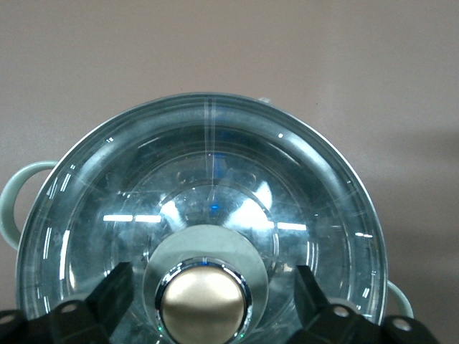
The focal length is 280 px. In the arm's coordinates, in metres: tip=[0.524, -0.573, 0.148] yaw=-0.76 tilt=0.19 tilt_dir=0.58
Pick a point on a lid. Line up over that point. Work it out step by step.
Lid: pixel (183, 172)
Where the gripper would land: (214, 280)
Offset right in the image ≈ -0.021 m
Offset up in the image ≈ 0.067 m
Image right, in the arm's axes = (cos(yaw), sin(yaw)) = (cos(-0.76), sin(-0.76)) = (0.725, -0.689)
Image up, in the arm's axes = (-sin(yaw), cos(yaw)) = (0.689, 0.725)
Move = offset right * image right + offset up * image up = -0.021 * (0.725, -0.689) + 0.067 * (0.689, 0.725) = (0.031, 0.063) m
Goal = tip + move = (0.524, -0.573) + (0.031, 0.063) = (0.555, -0.510) m
Distance to move = sqrt(0.031^2 + 0.063^2) = 0.070 m
Lined up before moving (within 0.02 m)? 0.070 >= 0.02, so no
